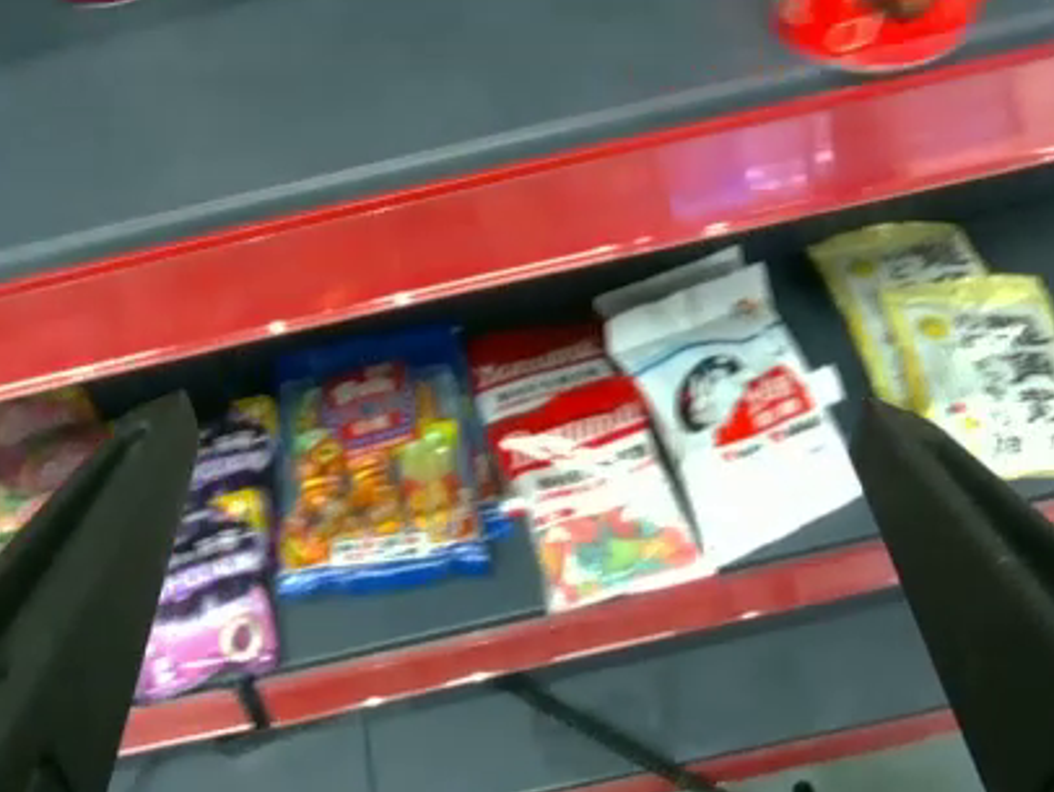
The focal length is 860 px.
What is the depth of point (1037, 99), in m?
0.289
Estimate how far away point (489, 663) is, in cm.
64.9
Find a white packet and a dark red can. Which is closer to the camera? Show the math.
White packet: at (707, 349), depth ≈ 66.8 cm
Dark red can: at (868, 24), depth ≈ 27.3 cm
Compare the depths: 27.3 < 66.8
Answer: dark red can
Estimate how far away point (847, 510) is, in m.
0.634
